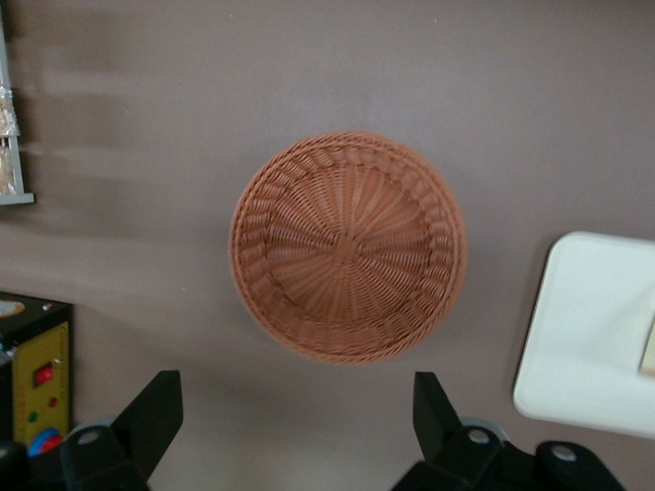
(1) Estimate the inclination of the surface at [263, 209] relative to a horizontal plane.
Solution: 56 deg
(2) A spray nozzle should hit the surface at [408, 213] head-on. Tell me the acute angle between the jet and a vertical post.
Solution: 6 deg
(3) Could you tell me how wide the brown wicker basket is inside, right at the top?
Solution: 28 cm
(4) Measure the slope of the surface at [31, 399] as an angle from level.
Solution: 88 deg
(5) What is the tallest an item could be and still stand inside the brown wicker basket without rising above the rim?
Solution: 5 cm
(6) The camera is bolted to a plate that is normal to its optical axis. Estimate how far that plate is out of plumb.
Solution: 78 deg
